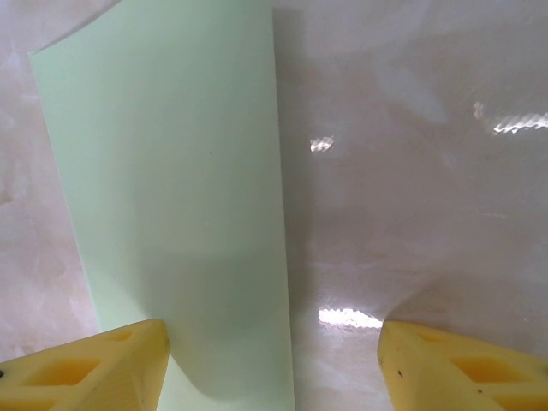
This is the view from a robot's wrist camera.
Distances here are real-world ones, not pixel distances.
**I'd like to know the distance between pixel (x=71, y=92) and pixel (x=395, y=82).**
About 0.093 metres.

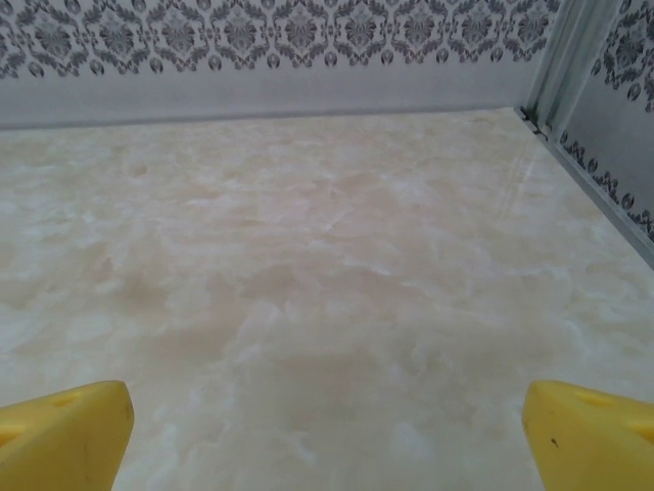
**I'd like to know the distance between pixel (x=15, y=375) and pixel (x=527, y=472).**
About 0.251 metres.

